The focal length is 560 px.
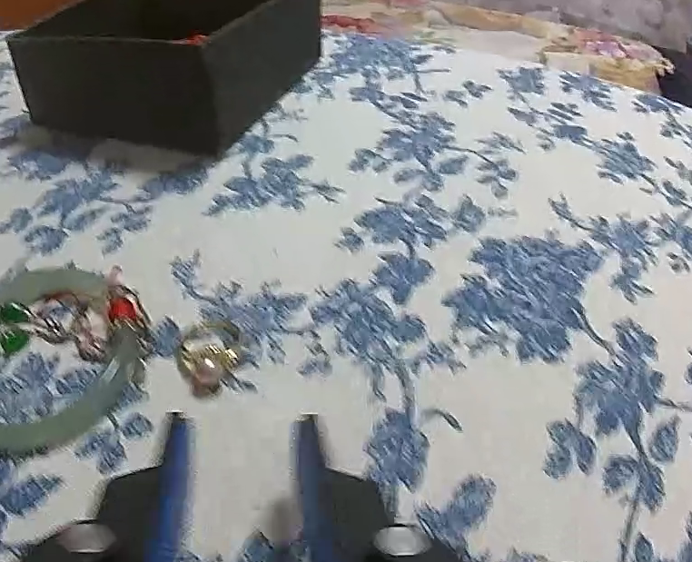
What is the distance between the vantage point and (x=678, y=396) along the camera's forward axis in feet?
0.529

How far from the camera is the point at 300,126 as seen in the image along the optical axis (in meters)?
0.268

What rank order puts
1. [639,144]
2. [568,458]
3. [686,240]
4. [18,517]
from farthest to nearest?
[639,144] → [686,240] → [568,458] → [18,517]

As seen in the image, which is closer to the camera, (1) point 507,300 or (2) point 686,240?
(1) point 507,300

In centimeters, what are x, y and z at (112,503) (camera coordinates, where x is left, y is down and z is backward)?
(3.8, 3.7, -8.2)

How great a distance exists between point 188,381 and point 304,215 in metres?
0.085

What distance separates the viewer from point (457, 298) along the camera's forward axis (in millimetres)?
188

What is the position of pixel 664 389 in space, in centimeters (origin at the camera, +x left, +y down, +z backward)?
(-10.8, 3.4, -16.3)

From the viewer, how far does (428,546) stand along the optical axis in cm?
7.8

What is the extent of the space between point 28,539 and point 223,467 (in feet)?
0.189

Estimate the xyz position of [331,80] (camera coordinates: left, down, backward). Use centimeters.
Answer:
(0.6, -11.4, -30.6)

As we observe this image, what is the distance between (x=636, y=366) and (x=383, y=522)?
4.91 inches

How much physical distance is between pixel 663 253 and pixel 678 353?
54 mm

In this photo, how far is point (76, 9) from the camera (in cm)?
27.2

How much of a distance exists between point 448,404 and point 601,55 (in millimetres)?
1250

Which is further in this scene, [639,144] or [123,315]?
[639,144]

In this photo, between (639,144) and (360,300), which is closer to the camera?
(360,300)

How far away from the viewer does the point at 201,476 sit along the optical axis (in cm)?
13.9

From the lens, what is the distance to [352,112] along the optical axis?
0.279 metres

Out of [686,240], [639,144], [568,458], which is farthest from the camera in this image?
[639,144]

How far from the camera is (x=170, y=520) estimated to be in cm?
8.1

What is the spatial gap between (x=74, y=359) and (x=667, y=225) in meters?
0.247

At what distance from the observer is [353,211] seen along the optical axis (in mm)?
219
